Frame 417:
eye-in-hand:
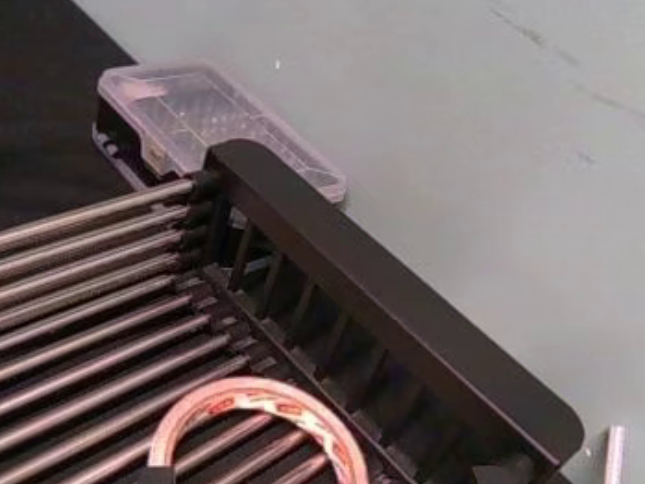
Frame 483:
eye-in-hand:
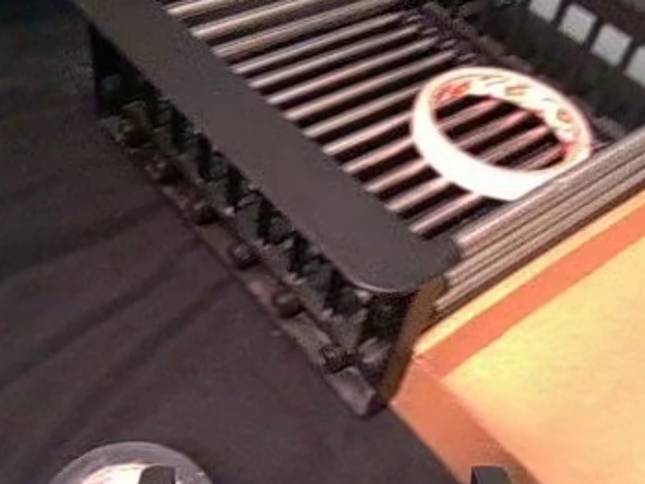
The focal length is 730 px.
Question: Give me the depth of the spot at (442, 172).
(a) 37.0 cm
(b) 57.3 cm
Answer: (a) 37.0 cm

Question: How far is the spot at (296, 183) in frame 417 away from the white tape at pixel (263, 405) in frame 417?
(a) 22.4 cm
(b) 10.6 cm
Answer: (b) 10.6 cm

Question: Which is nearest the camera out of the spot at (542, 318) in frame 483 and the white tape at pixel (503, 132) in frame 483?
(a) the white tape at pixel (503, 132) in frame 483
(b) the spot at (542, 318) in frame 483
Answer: (b) the spot at (542, 318) in frame 483

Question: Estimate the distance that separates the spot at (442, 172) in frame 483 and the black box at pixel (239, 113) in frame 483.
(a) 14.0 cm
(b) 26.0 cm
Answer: (a) 14.0 cm

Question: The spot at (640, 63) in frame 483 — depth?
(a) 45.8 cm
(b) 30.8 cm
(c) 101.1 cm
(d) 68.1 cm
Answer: (a) 45.8 cm

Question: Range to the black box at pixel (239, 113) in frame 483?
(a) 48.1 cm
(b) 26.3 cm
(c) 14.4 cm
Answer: (b) 26.3 cm

